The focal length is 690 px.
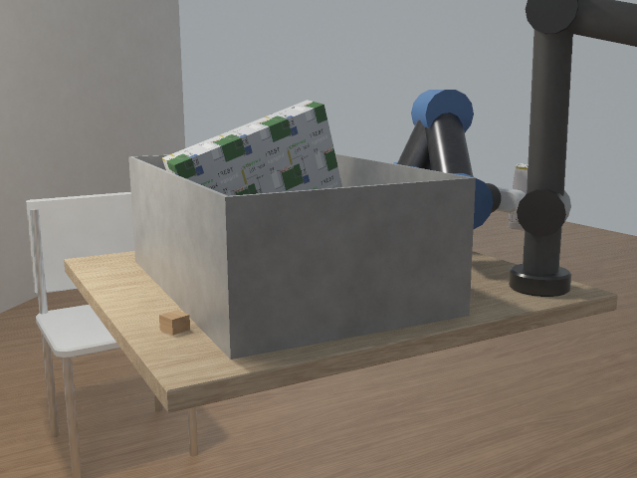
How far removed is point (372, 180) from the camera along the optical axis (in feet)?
4.299

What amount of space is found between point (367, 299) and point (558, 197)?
396 millimetres

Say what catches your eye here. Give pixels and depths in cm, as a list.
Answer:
- block (174, 322): 101.3 cm

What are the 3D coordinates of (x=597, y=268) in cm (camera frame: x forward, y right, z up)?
(469.2, 190.5, -20.0)

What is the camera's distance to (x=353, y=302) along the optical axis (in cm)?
99.2

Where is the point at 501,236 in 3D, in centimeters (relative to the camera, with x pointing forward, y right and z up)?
(570.7, 151.5, 2.1)

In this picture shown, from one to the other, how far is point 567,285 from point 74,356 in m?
1.457

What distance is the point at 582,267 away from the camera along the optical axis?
4.720m

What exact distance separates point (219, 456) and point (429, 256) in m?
1.543

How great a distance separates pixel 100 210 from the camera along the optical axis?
2.396 meters

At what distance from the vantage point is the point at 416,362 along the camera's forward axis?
121.81 inches

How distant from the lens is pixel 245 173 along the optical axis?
1206mm

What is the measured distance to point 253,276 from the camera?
2.996 ft

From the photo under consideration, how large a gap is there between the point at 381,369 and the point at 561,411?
766mm

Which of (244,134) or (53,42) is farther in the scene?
(53,42)

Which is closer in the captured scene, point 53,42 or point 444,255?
point 444,255

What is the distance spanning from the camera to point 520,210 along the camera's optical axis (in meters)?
1.184

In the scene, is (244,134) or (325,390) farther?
(325,390)
